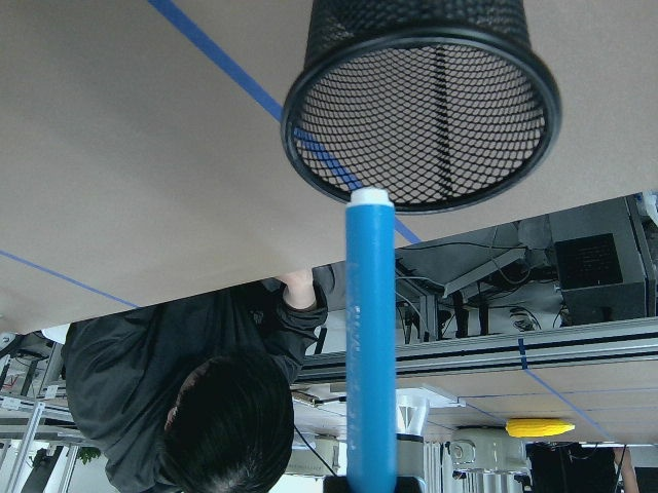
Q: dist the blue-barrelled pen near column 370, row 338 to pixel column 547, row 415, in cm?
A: 142.5 cm
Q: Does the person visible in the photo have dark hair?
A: Yes, the person has dark hair.
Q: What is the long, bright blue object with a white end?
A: A marker pen
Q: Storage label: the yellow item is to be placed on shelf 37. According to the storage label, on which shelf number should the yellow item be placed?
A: Shelf 37
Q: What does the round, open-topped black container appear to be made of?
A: Metal mesh
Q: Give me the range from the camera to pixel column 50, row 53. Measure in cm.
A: 26.0 cm
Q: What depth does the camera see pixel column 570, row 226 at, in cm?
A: 139.9 cm
